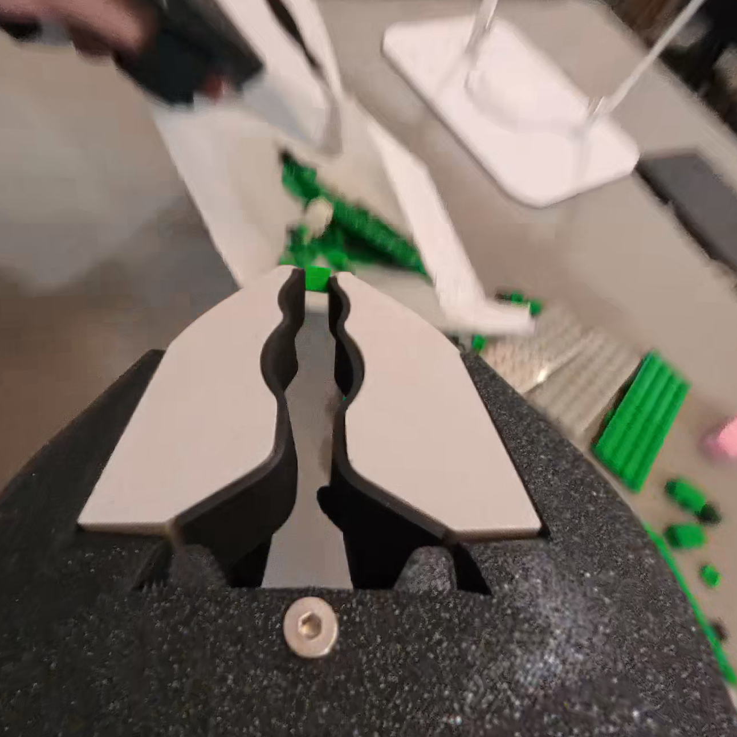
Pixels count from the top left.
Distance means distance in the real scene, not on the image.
direct distance the point at [550, 250]–the point at [426, 291]: 198 mm
viewer distance to the point at [28, 190]: 238 mm
the point at [426, 291]/the point at [703, 513] farther from lens: the point at [703, 513]
the bag at [236, 189] distance to camera: 187 mm
depth at the small green brick at [317, 277]: 125 mm
